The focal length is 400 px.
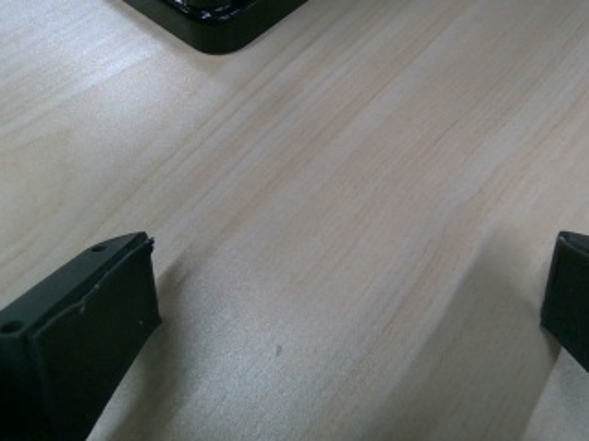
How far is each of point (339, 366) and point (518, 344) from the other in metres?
0.043

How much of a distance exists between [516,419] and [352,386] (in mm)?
37

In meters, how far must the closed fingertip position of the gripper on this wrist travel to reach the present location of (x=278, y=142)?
0.037

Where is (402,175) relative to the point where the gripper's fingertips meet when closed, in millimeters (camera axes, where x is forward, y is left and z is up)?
(1, -17, 21)

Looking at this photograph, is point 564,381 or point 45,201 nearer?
point 564,381

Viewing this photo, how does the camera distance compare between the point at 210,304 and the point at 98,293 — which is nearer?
the point at 98,293

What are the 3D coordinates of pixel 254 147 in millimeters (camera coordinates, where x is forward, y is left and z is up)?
(120, 12, 22)

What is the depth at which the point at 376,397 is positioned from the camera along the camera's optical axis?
0.089m

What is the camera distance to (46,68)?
0.137 m

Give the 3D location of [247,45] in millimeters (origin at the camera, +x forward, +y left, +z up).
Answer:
(140, 16, 61)

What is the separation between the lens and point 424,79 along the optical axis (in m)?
0.131

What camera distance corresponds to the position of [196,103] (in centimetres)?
12.8

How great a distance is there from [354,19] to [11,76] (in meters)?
0.119

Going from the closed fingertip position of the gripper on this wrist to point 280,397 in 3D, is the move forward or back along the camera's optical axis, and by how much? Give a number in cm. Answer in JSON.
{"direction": "back", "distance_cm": 2.4}

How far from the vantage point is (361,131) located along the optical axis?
4.79 inches

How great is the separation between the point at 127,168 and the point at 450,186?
0.306 ft

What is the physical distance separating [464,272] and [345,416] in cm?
4.6

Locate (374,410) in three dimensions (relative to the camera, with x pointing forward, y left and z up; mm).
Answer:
(88, -18, -42)

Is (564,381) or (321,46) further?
(321,46)

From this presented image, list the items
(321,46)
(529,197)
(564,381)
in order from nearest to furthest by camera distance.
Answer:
(564,381), (529,197), (321,46)

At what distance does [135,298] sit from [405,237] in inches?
2.65

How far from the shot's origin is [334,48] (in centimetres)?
13.8

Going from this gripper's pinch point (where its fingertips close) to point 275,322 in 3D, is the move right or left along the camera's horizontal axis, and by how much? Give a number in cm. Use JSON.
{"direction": "left", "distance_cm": 1.9}

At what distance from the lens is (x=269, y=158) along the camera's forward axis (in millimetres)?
118

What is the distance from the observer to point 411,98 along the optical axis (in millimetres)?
127

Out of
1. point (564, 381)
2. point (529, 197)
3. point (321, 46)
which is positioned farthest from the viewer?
point (321, 46)

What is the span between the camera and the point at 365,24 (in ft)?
0.471
